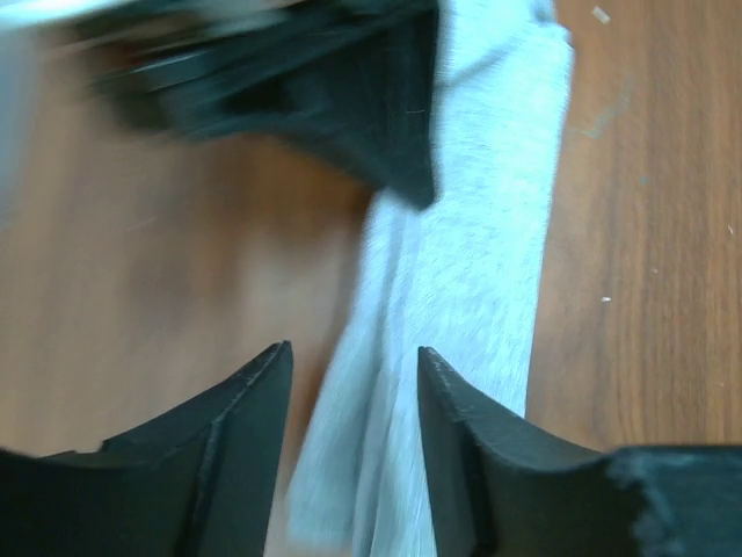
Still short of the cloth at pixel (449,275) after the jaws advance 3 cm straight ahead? yes
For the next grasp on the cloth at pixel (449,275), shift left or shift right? right
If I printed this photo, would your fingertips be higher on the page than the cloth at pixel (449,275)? no
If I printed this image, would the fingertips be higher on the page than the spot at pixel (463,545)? yes
